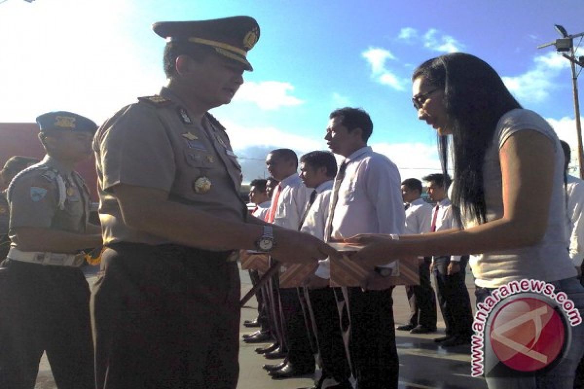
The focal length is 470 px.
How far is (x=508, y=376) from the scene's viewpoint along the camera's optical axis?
148 cm

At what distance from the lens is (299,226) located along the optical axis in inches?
186

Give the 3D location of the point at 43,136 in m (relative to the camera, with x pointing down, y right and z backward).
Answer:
(-0.35, -1.51, -2.87)

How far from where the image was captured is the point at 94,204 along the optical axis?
11445 millimetres

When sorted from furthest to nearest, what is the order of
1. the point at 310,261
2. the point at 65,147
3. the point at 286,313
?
1. the point at 286,313
2. the point at 65,147
3. the point at 310,261

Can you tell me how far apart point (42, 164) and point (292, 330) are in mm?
2507

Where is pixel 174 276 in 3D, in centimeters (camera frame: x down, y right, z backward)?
(26, -38, -152)

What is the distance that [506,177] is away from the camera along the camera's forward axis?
1.44 m

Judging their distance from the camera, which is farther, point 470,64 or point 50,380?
point 50,380

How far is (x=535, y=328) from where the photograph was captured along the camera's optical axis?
1.45m

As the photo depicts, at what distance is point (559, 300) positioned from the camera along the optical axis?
1446 millimetres

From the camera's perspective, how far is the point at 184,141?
5.19 feet

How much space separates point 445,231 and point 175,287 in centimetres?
108

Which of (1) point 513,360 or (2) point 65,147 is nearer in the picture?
(1) point 513,360

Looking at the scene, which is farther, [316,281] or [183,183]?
[316,281]

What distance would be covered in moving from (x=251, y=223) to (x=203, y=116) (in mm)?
541

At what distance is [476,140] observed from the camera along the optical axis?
5.20 ft

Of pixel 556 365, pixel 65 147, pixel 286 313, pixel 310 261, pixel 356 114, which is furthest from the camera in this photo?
pixel 286 313

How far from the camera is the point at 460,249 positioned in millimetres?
1538

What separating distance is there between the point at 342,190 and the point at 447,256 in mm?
2608

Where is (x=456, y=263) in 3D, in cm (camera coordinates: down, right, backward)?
(76, 181, -521)

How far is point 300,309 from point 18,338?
2.49 metres

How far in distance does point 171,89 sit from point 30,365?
6.05 feet
